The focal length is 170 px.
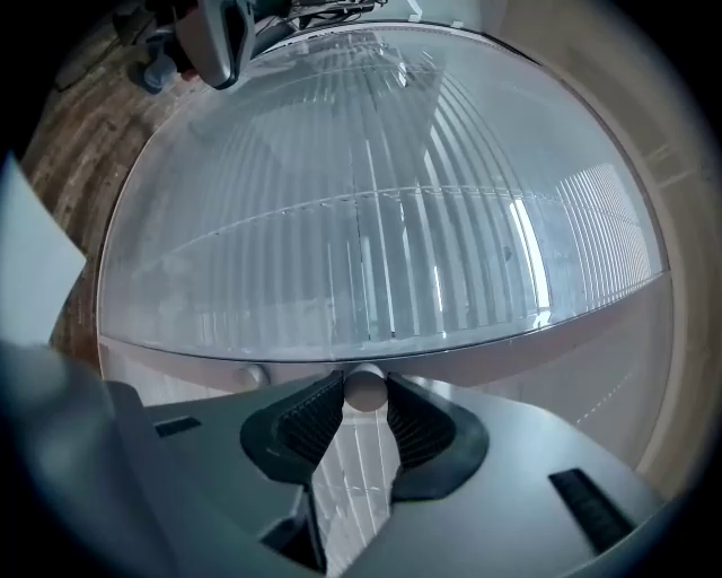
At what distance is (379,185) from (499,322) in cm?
16.7

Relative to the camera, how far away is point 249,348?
5.32 inches

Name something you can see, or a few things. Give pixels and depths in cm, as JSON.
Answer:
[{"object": "round knob", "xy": [363, 390], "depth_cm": 11.0}]

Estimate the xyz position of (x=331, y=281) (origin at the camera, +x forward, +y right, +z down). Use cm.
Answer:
(14.0, -2.5, -0.5)

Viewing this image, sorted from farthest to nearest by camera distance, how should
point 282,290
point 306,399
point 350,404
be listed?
point 282,290 > point 350,404 > point 306,399

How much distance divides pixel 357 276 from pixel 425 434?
0.12 metres

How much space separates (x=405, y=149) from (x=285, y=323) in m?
0.22

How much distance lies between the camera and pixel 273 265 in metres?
0.15

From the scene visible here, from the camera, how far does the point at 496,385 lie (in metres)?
0.10

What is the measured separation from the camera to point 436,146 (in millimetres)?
156

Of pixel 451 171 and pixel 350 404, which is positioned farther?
pixel 451 171

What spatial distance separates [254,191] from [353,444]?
0.28 m

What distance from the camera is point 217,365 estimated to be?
131 millimetres

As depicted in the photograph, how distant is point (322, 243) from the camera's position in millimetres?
145

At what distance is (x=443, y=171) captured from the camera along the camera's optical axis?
0.494 ft

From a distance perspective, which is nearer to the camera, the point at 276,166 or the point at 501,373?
the point at 501,373

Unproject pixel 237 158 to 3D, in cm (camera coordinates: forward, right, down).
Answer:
(17.8, -18.1, -18.8)

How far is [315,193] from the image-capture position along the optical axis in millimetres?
155
